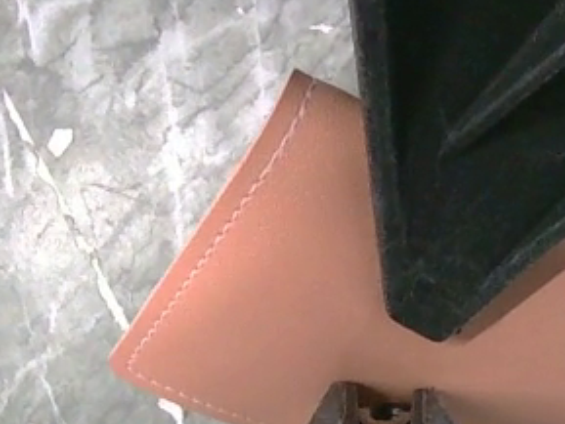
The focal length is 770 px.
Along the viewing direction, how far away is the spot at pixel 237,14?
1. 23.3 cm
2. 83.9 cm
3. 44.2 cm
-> 1
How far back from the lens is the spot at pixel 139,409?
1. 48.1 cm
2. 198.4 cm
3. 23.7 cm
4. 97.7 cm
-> 3
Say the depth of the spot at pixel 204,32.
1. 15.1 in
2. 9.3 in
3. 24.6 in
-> 2
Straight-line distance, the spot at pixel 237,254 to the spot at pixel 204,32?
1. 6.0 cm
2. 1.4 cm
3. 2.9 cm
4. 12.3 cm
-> 4
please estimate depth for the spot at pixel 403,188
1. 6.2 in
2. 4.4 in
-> 2
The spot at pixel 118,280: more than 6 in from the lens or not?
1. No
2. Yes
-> 2
